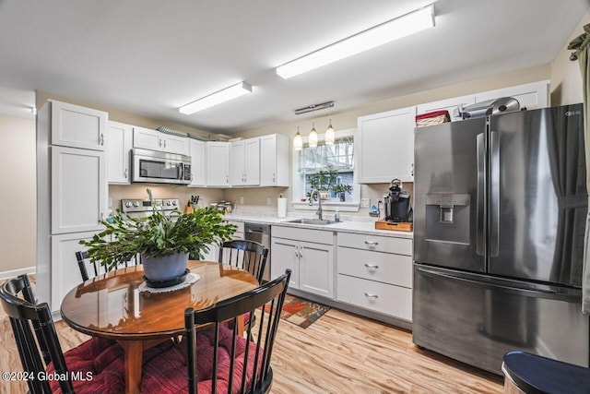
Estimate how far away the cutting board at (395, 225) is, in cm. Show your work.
Endpoints: (374, 224), (412, 227)
Real size ~ 36.6 cm
Size in the image = sqrt((412 - 374)**2 + (227 - 224)**2) = 38 px
Focal length ~ 260 px
Distance = focal length * real size / size in the image = 260 * 36.6 / 38 = 250.4 cm
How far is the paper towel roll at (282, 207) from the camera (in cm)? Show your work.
Endpoints: (282, 197), (282, 218)
Real size ~ 31.9 cm
Size in the image = 218 - 197 = 21 px
Distance = focal length * real size / size in the image = 260 * 31.9 / 21 = 395.0 cm
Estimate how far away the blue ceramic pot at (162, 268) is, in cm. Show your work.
Endpoints: (143, 269), (187, 264)
Real size ~ 23.3 cm
Size in the image = sqrt((187 - 143)**2 + (269 - 264)**2) = 44 px
Distance = focal length * real size / size in the image = 260 * 23.3 / 44 = 137.7 cm
